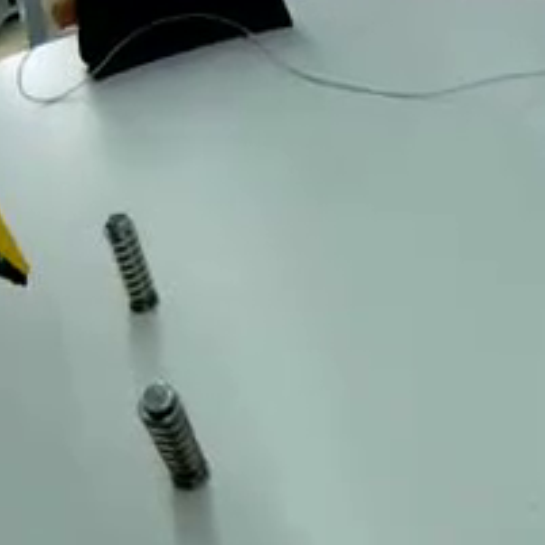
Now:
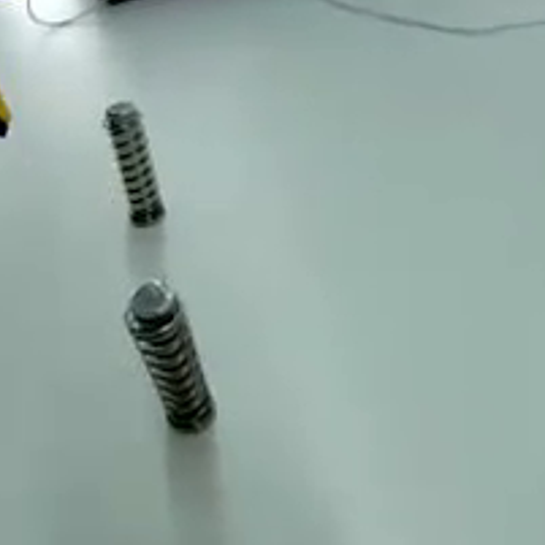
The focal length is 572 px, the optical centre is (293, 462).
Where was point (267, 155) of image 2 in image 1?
[243, 240]
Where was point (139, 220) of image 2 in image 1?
[137, 308]
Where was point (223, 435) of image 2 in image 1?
[217, 486]
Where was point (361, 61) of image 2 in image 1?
[325, 136]
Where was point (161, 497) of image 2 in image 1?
[169, 544]
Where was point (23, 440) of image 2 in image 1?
[51, 500]
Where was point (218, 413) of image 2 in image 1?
[211, 473]
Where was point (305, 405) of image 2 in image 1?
[281, 464]
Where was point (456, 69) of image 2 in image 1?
[411, 137]
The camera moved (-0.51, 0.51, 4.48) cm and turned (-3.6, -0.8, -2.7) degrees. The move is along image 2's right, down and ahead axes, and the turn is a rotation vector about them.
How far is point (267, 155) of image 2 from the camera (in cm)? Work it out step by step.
Match in image 1: (243, 240)
Lens distortion: too large to triangulate
Estimated depth ≈ 25.0 cm
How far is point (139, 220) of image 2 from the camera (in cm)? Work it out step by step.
Match in image 1: (137, 308)
Lens distortion: too large to triangulate
Estimated depth ≈ 23.0 cm
